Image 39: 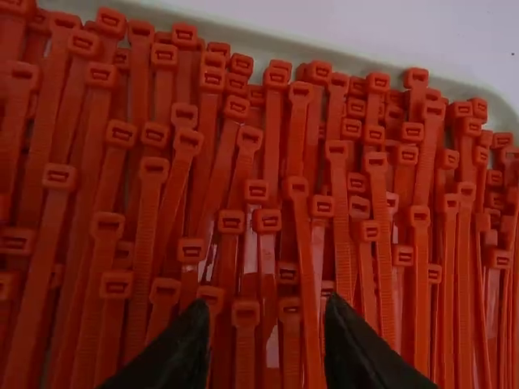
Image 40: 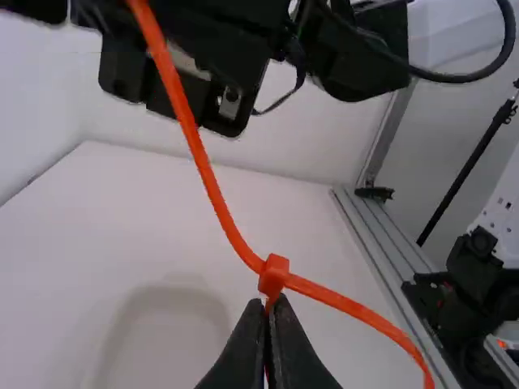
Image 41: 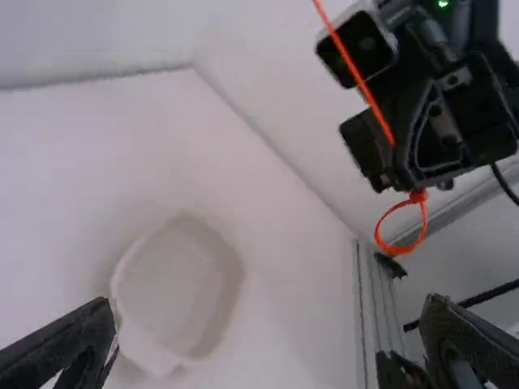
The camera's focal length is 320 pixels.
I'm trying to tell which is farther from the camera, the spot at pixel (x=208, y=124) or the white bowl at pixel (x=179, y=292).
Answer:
The spot at pixel (x=208, y=124).
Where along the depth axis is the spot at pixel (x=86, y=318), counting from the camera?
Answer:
0.080 metres.
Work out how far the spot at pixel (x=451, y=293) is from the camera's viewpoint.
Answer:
0.985 metres.
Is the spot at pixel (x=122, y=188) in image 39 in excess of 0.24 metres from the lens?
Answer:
No.
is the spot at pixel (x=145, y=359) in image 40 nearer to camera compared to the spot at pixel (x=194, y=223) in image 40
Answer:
Yes.
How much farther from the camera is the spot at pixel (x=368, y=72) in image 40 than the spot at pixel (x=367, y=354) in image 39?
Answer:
0.149 metres.
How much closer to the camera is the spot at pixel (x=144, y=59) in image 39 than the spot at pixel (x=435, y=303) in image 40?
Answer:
0.389 metres.
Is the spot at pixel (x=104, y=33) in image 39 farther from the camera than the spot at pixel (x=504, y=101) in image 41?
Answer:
No.
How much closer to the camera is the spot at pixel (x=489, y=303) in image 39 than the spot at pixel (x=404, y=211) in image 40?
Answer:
0.874 metres.
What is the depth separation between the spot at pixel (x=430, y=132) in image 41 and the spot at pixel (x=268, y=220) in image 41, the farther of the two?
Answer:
0.450 metres.
